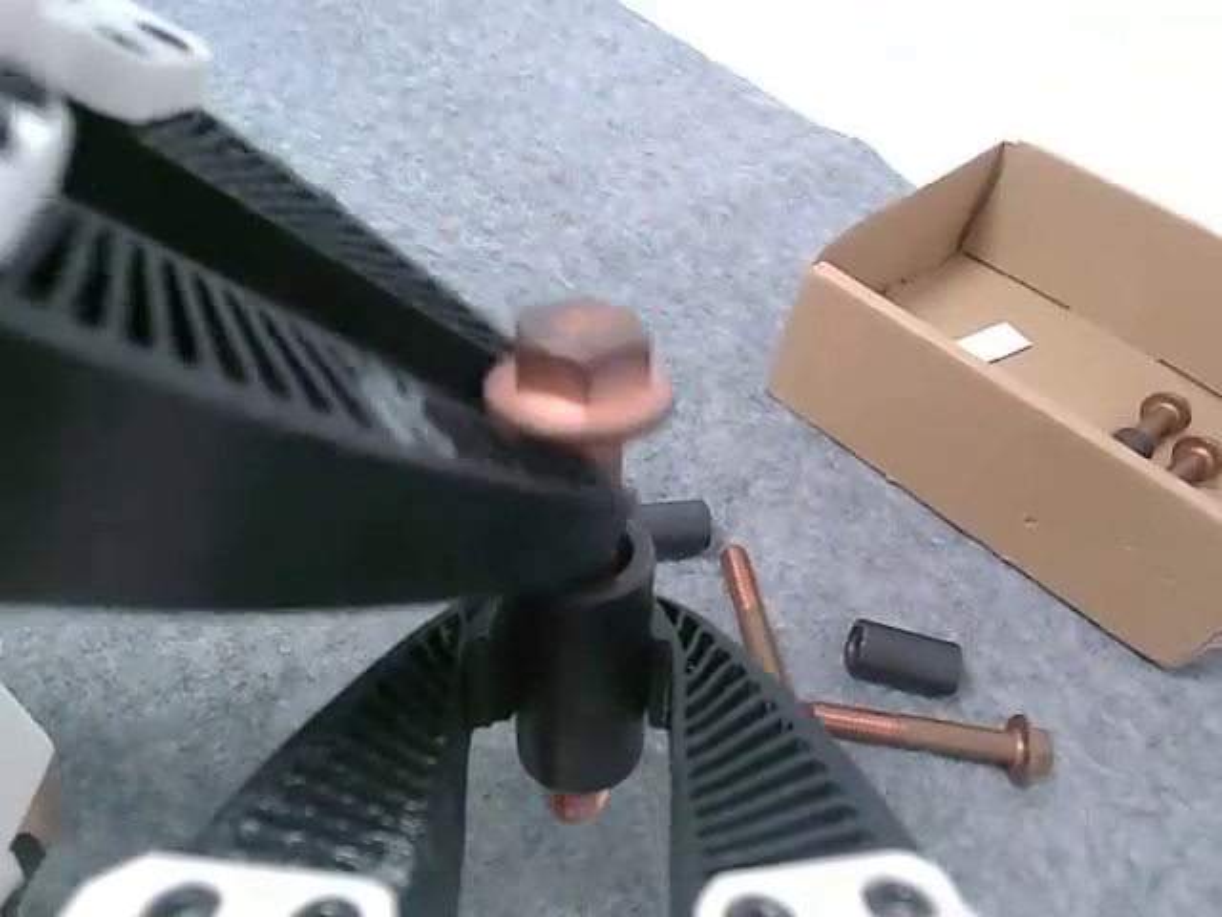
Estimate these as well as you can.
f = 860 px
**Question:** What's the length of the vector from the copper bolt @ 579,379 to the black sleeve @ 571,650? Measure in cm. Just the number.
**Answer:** 4.0

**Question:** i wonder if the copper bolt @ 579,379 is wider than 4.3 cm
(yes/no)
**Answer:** no

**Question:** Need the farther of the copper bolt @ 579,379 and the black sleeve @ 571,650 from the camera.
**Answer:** black sleeve

